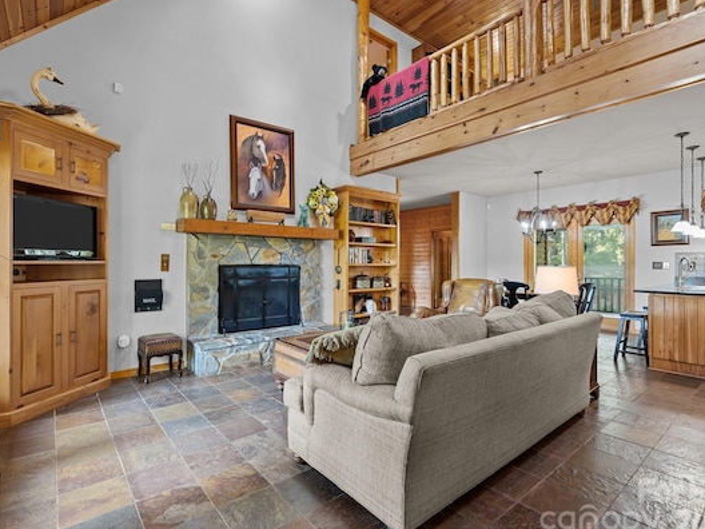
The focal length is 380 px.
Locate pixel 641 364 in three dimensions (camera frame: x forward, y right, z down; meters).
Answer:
(4.34, 3.27, 1.13)

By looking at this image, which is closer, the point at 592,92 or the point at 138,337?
the point at 592,92

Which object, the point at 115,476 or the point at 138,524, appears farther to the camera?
the point at 115,476

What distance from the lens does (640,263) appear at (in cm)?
621

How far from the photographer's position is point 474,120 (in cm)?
423

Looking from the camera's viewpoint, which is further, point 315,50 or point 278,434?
point 315,50

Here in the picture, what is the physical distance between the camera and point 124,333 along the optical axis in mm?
3882

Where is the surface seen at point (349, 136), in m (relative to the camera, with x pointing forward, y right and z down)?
(5.91, -0.06, -1.96)

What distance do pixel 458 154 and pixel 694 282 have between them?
3933 mm

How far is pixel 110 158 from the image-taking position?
378 centimetres

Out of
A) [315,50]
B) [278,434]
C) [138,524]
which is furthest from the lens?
[315,50]

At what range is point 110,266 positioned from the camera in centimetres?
377

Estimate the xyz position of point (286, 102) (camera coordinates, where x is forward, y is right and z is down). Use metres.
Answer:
(5.21, -0.90, -2.20)

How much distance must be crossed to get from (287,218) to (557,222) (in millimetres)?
4951

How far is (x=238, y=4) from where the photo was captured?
4.76 meters

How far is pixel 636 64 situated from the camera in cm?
312

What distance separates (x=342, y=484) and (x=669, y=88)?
368cm

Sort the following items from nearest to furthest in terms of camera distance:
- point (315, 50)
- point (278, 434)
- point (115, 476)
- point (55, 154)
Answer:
1. point (115, 476)
2. point (278, 434)
3. point (55, 154)
4. point (315, 50)

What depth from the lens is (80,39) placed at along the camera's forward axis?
3.68 m

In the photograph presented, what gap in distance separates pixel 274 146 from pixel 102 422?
11.9ft

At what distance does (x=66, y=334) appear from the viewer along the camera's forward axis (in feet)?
10.1

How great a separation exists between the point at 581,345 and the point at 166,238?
158 inches

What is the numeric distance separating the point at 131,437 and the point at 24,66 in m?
3.36
